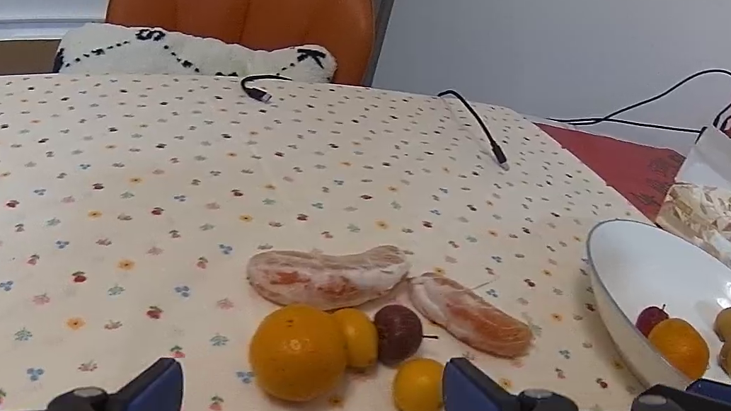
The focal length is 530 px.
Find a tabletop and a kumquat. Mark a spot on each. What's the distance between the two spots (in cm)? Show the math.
Tabletop: pixel (39, 209), depth ≈ 27.5 cm
Kumquat: pixel (359, 337), depth ≈ 22.2 cm
Difference across the image ≈ 18.8 cm
Depth difference = 27.5 - 22.2 = 5.3 cm
Straight-line distance = √(difference across the image² + depth difference²) = √(18.8² + 5.3²) = 19.5 cm
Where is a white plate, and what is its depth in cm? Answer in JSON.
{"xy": [633, 265], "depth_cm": 33.5}
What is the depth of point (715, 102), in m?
0.751
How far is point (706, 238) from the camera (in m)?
0.397
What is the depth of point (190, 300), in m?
0.244
